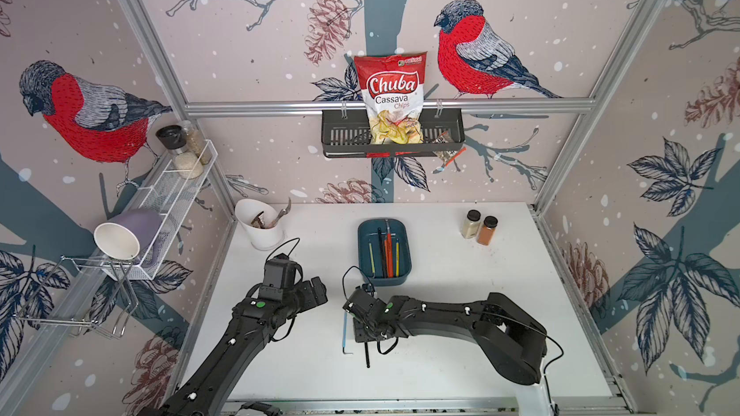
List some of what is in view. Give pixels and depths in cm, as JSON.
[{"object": "red hex key", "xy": [389, 239], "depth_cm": 110.9}, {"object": "green hex key", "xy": [372, 253], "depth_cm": 109.7}, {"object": "long black hex key", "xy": [379, 229], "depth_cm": 113.1}, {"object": "purple white cup", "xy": [130, 233], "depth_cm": 61.7}, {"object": "pale spice bottle", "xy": [470, 226], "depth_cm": 108.7}, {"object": "Chuba cassava chips bag", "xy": [392, 90], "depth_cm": 82.3}]
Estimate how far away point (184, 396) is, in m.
0.433
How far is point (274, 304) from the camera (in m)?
0.600
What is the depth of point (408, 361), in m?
0.879
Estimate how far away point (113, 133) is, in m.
0.722
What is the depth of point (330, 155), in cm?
93.1
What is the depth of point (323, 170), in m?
1.162
